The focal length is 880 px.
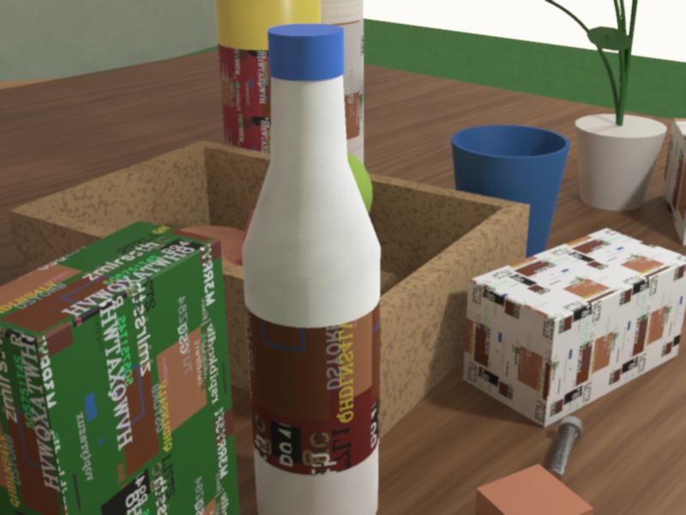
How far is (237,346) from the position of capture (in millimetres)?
522

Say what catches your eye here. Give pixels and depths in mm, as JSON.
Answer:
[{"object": "bottle", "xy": [312, 294], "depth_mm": 357}, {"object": "box", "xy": [573, 323], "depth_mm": 476}, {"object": "bolt", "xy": [565, 445], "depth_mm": 462}]

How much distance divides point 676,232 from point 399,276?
0.26m

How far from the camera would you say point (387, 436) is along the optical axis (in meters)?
0.49

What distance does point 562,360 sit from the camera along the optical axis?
481 mm

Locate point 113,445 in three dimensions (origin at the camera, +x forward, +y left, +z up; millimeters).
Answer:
(274, 72, -59)

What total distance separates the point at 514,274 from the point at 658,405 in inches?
4.46

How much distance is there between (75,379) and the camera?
25.3 centimetres

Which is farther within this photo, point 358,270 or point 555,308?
point 555,308

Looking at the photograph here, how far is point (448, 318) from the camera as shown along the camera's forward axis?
0.53 metres

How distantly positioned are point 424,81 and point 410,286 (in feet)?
2.80

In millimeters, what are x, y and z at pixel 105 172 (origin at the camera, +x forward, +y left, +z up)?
(917, 249, 88)

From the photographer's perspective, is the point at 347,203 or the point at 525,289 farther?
the point at 525,289

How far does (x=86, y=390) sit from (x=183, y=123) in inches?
34.30

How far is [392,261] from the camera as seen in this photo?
26.46 inches

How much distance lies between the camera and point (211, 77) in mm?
1333

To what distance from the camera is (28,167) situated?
36.82 inches

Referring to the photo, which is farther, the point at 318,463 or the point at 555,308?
the point at 555,308
